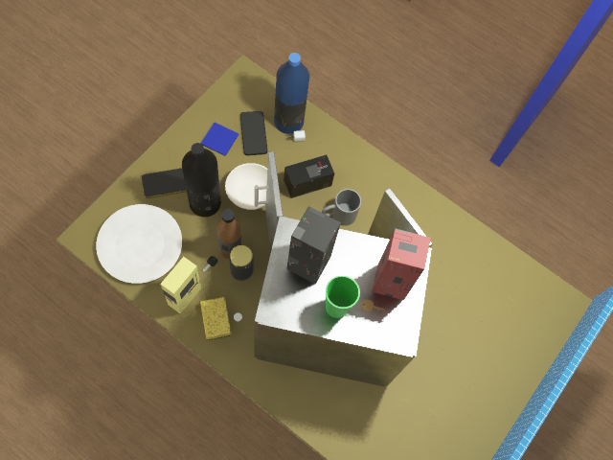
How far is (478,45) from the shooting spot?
122.89 inches

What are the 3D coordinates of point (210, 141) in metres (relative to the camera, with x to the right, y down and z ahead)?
(-0.276, -0.254, 2.088)

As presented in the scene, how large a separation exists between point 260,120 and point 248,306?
0.559 meters

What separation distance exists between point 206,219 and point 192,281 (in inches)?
9.59

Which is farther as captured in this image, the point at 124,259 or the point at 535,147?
the point at 535,147

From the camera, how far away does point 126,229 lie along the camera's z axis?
1.970 metres

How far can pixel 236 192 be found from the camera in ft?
6.661

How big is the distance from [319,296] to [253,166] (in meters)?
0.584

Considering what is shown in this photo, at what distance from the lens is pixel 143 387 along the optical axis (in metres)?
2.480

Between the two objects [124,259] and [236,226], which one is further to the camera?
[124,259]

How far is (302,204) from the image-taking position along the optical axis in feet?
6.689

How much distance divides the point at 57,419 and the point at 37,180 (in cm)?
89.3

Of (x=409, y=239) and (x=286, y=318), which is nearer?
(x=409, y=239)

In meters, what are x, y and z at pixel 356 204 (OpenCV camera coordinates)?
(0.138, -0.070, 2.003)

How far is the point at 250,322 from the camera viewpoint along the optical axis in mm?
1901

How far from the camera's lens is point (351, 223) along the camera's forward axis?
79.81 inches

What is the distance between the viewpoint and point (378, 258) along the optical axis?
5.309ft

